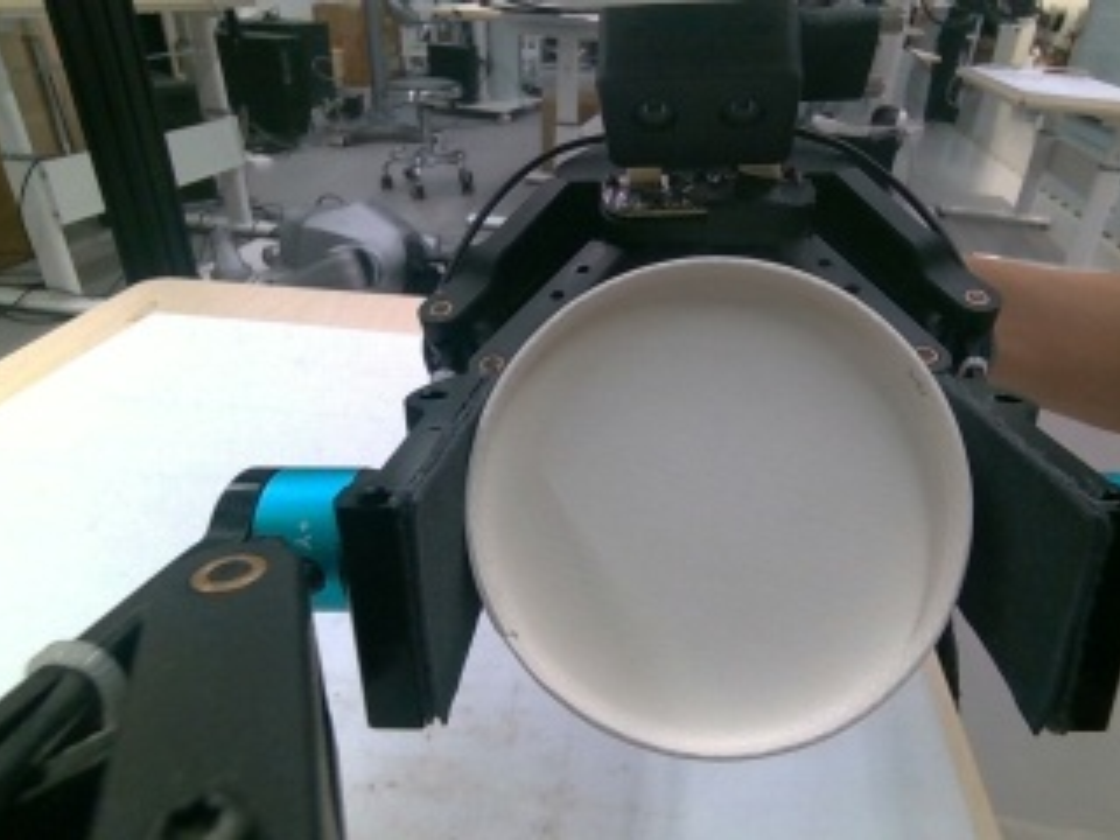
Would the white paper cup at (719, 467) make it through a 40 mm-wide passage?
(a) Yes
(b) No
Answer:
b
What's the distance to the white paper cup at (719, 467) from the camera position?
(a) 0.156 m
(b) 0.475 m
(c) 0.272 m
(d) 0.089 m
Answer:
d
